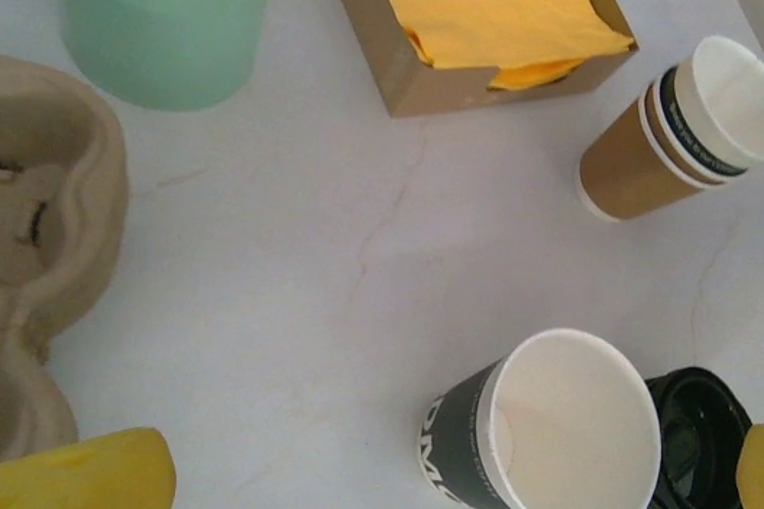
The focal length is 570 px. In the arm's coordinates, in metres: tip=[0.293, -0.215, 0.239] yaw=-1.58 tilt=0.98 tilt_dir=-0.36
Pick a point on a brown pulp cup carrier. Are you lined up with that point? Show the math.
Brown pulp cup carrier: at (39, 232)
Going straight down, the gripper lands at: (249, 495)
Gap right in the picture ~ -0.104 m
Gap up in the picture ~ 0.098 m
Picture right, in the arm's axes = (cos(yaw), sin(yaw)) = (cos(-1.58), sin(-1.58)) = (-0.009, -1.000)
Picture up, in the arm's axes = (-sin(yaw), cos(yaw)) = (1.000, -0.009)
Move = gap right * picture right + gap up * picture up = -0.104 * (-0.009, -1.000) + 0.098 * (1.000, -0.009) = (0.099, 0.103) m
Target = tip + move = (0.293, -0.215) + (0.099, 0.103) = (0.392, -0.112) m
Length of the move = sqrt(0.099**2 + 0.103**2) = 0.143 m
Lined up (within 0.02 m)? 0.143 >= 0.02, so no
